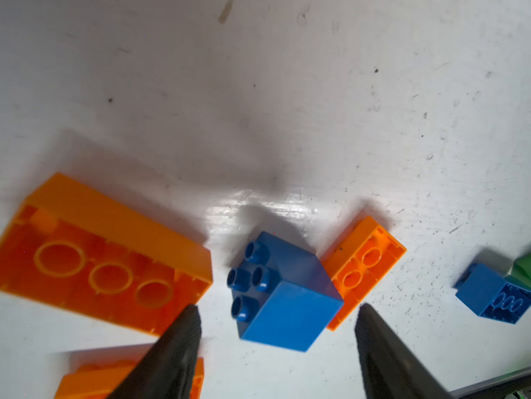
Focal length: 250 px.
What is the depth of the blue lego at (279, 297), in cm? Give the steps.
Actual size ≈ 4.8 cm
Edge pixels: (235, 268), (324, 328)
Size in the image = √((324 − 235)² + (328 − 268)²) = 107 px
Depth = focal length × actual size ÷ size in the image = 250 × 4.8 ÷ 107 = 11.2 cm
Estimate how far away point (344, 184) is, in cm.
12.8
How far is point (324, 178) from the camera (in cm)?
12.3
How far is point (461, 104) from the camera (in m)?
0.132
